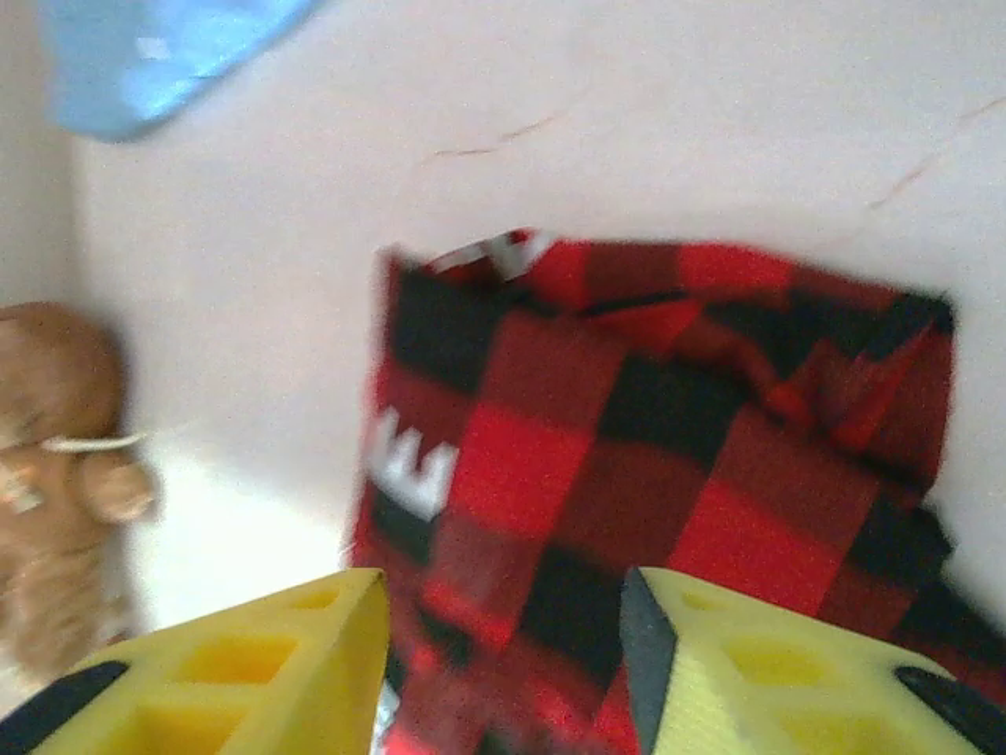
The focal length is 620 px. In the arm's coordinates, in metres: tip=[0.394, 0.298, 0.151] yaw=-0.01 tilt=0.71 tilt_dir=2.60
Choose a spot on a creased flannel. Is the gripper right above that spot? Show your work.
Creased flannel: pixel (660, 456)
Going straight down, the gripper lands at: (718, 461)
Error right in the image ≈ -0.016 m
Error up in the image ≈ -0.001 m
Image right, in the arm's axes = (cos(yaw), sin(yaw)) = (cos(-0.01), sin(-0.01)) = (1.000, -0.010)
Image up, in the arm's axes = (-sin(yaw), cos(yaw)) = (0.010, 1.000)
Move = error right · image right + error up · image up = -0.016 · (1.000, -0.010) + (-0.001) · (0.010, 1.000) = (-0.016, -0.001) m
New position = tip + move = (0.394, 0.298) + (-0.016, -0.001) = (0.378, 0.297) m
Distance to move = √((-0.016)² + (-0.001)²) = 0.016 m
Lined up (within 0.02 m)? 0.016 < 0.02, so yes
